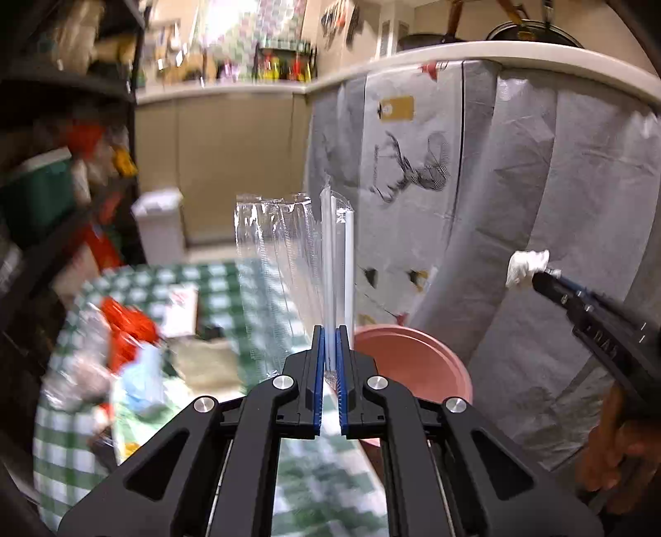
Comparing how far the point at x=365, y=486 and the smooth pink plastic bin near x=413, y=359 are from the camera, the farther is the smooth pink plastic bin near x=413, y=359.
In the real scene, the point at x=365, y=486 and the smooth pink plastic bin near x=413, y=359 are separated by 31.1 cm, point to point.
From where the picture was taken, the point at x=411, y=255 is about 56.4 cm away.
The range from the camera to the point at x=228, y=173 is 107.7 cm.
